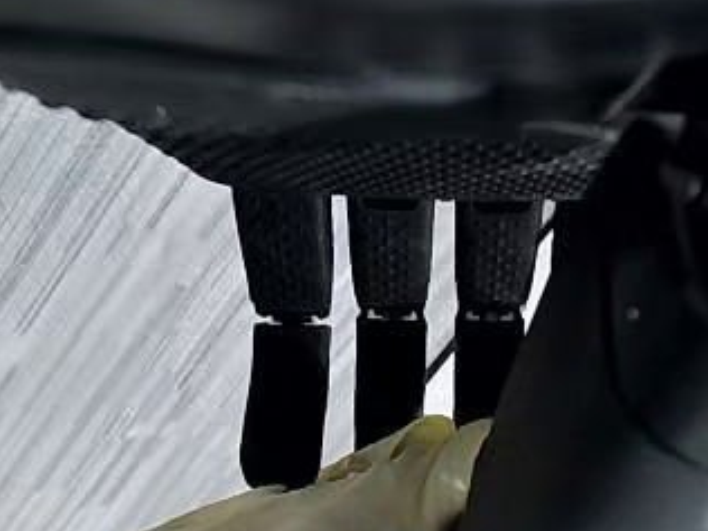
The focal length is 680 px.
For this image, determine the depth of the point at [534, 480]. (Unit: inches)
about 2.3 in
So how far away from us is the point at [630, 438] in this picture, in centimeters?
about 4.8 cm
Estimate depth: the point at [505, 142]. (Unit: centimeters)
about 6.2 cm
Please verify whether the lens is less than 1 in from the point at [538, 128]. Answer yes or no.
no
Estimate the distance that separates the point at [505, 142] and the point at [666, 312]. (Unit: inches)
about 0.9 in
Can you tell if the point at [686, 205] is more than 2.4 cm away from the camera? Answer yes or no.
yes
